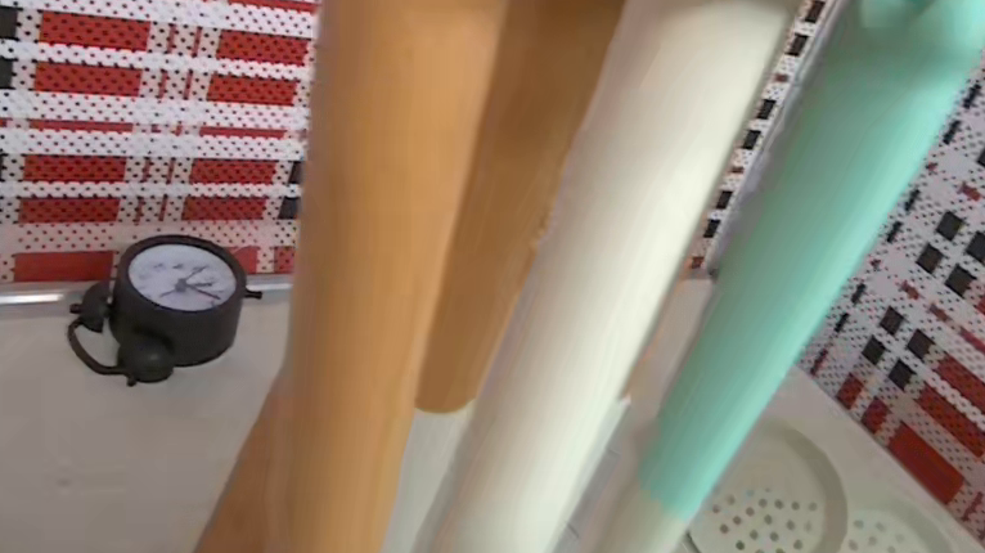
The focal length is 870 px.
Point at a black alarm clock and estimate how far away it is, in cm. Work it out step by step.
Location: (170, 302)
Opposite edges: (104, 374), (224, 250)
Span in the image = √((224 − 104)² + (374 − 250)²) = 173 px
True span ≈ 11.0 cm
Distance = focal length × true span / span in the image = 870 × 11.0 / 173 = 55.3 cm
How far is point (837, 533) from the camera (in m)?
0.558
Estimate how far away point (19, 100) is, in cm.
56.7
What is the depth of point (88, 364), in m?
0.548
